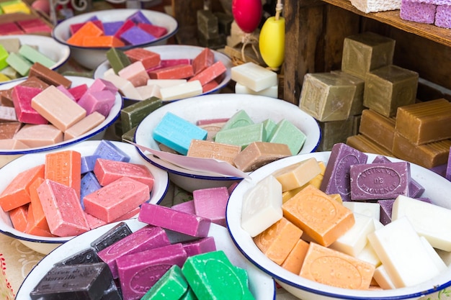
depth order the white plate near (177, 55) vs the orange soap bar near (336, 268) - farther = white plate
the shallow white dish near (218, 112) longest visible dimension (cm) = 28
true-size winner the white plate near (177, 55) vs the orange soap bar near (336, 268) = white plate
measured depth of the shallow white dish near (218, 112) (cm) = 134
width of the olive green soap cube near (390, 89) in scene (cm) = 8
